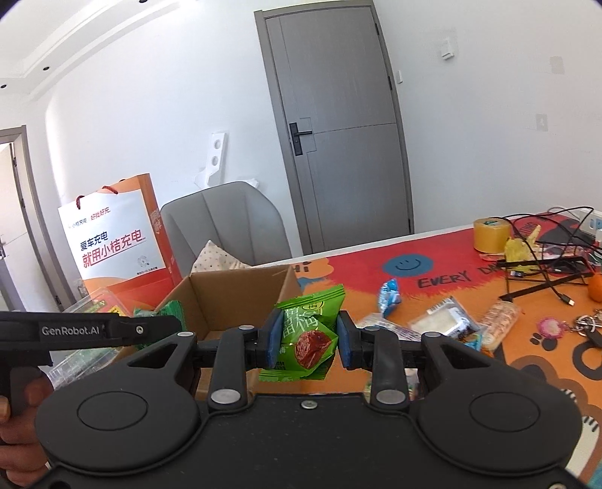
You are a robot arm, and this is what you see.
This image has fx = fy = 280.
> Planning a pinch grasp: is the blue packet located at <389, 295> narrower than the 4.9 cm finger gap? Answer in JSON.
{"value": true}
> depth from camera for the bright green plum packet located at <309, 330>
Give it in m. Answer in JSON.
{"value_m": 0.121}
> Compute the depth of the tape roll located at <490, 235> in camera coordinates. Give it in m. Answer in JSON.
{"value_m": 0.448}
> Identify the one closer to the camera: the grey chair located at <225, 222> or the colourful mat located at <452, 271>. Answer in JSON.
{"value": "colourful mat"}
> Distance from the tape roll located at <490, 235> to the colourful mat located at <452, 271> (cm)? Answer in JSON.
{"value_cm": 11.3}
